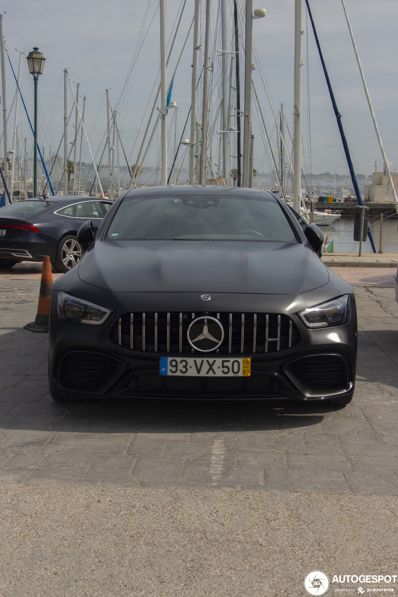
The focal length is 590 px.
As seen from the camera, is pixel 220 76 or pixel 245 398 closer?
pixel 245 398

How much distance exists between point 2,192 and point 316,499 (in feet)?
157

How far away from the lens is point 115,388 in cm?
349

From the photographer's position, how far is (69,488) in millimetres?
2793

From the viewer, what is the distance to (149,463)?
10.1 ft

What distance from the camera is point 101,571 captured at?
7.04 feet

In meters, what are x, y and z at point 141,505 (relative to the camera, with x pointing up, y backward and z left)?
(-0.93, -2.62, 0.26)

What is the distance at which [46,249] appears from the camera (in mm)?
11125

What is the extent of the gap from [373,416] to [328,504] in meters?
1.36

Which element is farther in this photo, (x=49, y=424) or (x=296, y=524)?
(x=49, y=424)

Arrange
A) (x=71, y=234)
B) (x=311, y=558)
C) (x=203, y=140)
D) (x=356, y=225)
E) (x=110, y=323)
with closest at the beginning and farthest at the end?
(x=311, y=558), (x=110, y=323), (x=71, y=234), (x=356, y=225), (x=203, y=140)

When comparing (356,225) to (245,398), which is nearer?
(245,398)

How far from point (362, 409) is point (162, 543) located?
2.14 meters

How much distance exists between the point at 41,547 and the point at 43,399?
1.94m

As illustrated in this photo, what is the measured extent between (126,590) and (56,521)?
59 cm

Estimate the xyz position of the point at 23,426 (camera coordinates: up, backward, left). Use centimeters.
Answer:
(-79, -362, 108)

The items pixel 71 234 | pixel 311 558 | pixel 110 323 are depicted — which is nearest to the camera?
pixel 311 558

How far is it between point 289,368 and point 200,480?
916 mm

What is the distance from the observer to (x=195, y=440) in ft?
11.2

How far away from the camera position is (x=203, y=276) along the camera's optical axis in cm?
361

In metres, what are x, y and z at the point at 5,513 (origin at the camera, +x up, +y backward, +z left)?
(-0.94, -2.57, 0.85)

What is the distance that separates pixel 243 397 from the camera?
11.4ft

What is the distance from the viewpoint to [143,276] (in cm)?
365
